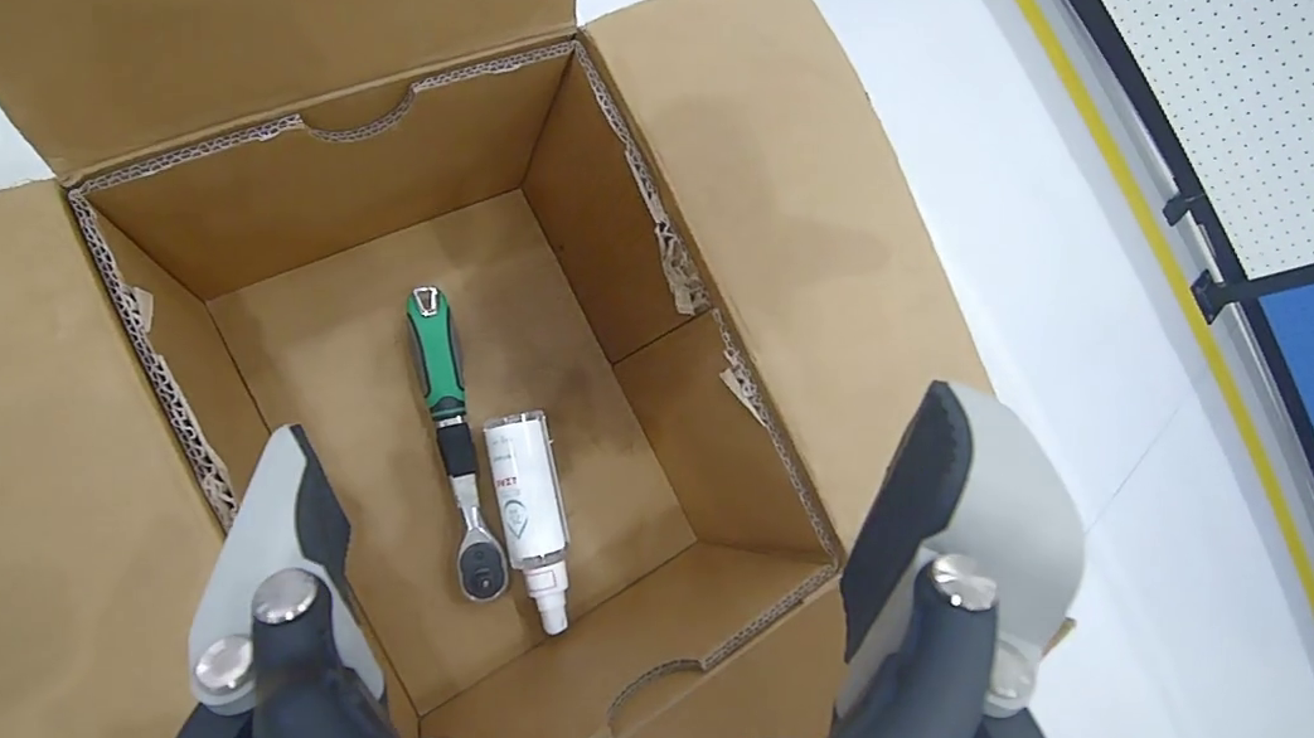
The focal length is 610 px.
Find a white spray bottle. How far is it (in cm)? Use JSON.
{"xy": [524, 504], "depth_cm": 36.1}
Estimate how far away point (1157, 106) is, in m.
1.73
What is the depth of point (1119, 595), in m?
1.51
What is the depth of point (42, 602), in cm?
18.8
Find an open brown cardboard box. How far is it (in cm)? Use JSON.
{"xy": [329, 219], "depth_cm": 34.5}
